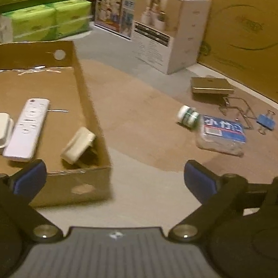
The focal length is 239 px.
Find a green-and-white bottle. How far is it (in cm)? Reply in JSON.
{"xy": [188, 117], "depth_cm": 39.0}
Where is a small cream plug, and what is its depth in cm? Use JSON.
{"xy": [77, 147], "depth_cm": 29.2}
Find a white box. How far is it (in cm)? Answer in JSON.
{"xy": [170, 27], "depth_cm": 49.2}
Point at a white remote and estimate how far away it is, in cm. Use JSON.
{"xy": [28, 123], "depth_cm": 34.6}
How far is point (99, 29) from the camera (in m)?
0.745
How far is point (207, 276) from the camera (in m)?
0.041
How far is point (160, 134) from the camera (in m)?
0.383
